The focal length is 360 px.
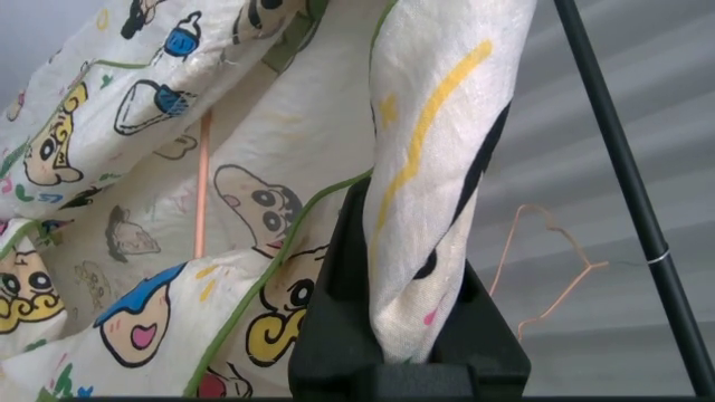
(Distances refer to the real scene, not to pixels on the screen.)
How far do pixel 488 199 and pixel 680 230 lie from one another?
46.4 cm

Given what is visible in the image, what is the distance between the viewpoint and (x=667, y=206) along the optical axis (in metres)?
0.858

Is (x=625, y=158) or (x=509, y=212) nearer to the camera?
(x=625, y=158)

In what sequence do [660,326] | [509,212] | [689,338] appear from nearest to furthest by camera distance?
[689,338], [660,326], [509,212]

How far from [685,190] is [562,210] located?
0.263 m

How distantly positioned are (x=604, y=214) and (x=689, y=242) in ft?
0.576

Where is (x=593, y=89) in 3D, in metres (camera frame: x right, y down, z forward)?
(0.387, -0.177, 0.576)

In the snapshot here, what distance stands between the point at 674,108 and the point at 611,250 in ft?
1.259

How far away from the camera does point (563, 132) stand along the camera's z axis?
103.1 centimetres

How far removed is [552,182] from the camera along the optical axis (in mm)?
1026

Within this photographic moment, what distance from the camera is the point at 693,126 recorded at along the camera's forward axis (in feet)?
2.798

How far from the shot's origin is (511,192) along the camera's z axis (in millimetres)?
1095

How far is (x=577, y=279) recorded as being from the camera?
93.9cm

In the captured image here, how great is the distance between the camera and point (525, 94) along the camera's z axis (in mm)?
1105

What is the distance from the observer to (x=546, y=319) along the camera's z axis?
98.1 cm

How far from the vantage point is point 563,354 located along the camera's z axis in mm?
948

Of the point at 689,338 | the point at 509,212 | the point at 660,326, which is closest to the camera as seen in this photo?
the point at 689,338

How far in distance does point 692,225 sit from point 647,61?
0.433 meters

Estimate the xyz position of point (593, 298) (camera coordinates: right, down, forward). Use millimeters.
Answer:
(619, 258, 919)

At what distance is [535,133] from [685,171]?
0.362m

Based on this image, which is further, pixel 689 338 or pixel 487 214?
pixel 487 214

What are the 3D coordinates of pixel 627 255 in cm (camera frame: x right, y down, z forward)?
(68.4, 14.1, 89.0)
